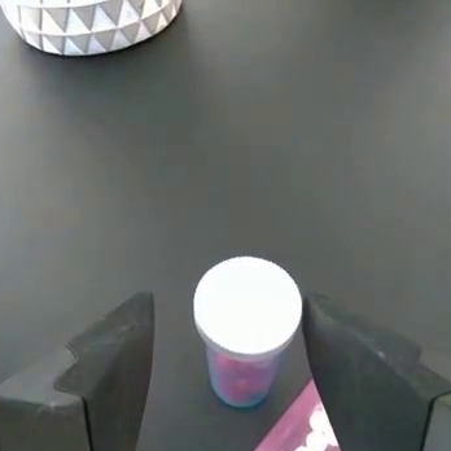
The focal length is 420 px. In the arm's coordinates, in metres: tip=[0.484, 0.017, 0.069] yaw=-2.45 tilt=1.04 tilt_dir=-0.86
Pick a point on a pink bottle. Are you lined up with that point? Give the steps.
Pink bottle: at (294, 438)
Going straight down, the gripper lands at: (230, 310)
Offset right in the picture ≈ 0.022 m
Offset up in the picture ≈ -0.018 m
Picture right, in the arm's axes = (cos(yaw), sin(yaw)) = (cos(-2.45), sin(-2.45)) = (-0.770, -0.638)
Picture up, in the arm's axes = (-sin(yaw), cos(yaw)) = (0.638, -0.770)
Move = offset right × picture right + offset up × picture up = 0.022 × (-0.770, -0.638) + (-0.018) × (0.638, -0.770) = (-0.028, 0.000) m
New position = tip + move = (0.484, 0.017) + (-0.028, 0.000) = (0.456, 0.017) m
Distance to move = √((-0.028)² + 0.000²) = 0.028 m
Lined up (within 0.02 m)? 0.028 ≥ 0.02, so no
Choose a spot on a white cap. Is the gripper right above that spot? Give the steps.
White cap: at (249, 316)
Going straight down, the gripper lands at: (230, 310)
Offset right in the picture ≈ 0.004 m
Offset up in the picture ≈ -0.006 m
Picture right, in the arm's axes = (cos(yaw), sin(yaw)) = (cos(-2.45), sin(-2.45)) = (-0.770, -0.638)
Picture up, in the arm's axes = (-sin(yaw), cos(yaw)) = (0.638, -0.770)
Move = offset right × picture right + offset up × picture up = 0.004 × (-0.770, -0.638) + (-0.006) × (0.638, -0.770) = (-0.007, 0.002) m
New position = tip + move = (0.484, 0.017) + (-0.007, 0.002) = (0.477, 0.019) m
Distance to move = √((-0.007)² + 0.002²) = 0.007 m
Lined up (within 0.02 m)? 0.007 < 0.02, so yes
